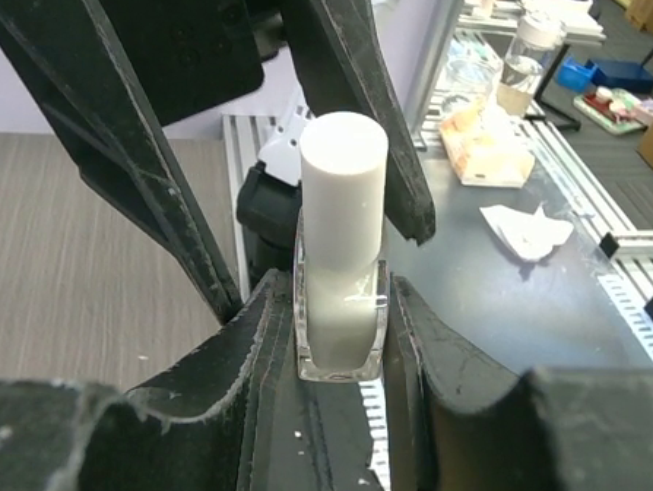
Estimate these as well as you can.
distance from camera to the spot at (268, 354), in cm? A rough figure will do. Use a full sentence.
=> Looking through the camera, the spot at (268, 354) is about 9 centimetres away.
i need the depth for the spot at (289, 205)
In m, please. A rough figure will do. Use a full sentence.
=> The spot at (289, 205) is at a depth of 0.53 metres.
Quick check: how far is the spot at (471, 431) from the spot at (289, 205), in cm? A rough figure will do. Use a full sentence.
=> The real-world distance between the spot at (471, 431) and the spot at (289, 205) is approximately 49 centimetres.
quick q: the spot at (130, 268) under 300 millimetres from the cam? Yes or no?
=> no
